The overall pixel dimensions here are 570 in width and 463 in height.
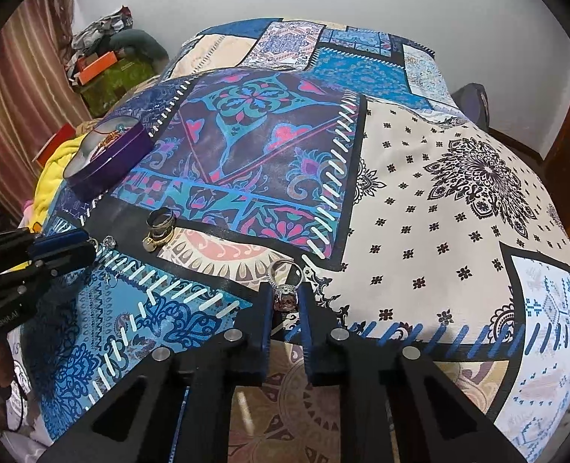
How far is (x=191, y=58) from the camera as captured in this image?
44.9 centimetres

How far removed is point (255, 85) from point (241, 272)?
0.654ft

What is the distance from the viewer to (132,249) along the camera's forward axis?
5.49 inches

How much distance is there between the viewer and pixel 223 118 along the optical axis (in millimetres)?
191

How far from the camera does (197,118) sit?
200mm

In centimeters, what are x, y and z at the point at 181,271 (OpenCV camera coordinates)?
(-6.3, 2.4, 12.9)

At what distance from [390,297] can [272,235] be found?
7.9cm

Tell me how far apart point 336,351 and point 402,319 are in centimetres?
3.2

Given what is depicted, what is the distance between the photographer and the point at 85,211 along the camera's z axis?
0.518ft

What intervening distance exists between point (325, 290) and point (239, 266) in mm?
50

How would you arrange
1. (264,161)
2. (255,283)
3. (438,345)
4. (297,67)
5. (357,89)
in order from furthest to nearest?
(297,67), (357,89), (264,161), (255,283), (438,345)

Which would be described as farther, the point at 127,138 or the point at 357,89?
the point at 357,89

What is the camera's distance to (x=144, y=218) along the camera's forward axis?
6.09 inches

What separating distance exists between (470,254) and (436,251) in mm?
19

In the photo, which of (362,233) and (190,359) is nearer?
(190,359)

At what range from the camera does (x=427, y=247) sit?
0.10 m

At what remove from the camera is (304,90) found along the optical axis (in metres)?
0.21

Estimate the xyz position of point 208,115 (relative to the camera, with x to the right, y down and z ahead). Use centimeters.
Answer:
(-7.4, -11.2, 19.7)

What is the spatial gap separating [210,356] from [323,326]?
0.144 ft

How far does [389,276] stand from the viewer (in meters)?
0.10

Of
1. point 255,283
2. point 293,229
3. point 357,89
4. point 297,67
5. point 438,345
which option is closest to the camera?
point 438,345

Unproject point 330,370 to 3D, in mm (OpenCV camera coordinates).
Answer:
(15, 45, 65)

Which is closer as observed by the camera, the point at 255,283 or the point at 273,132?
the point at 255,283
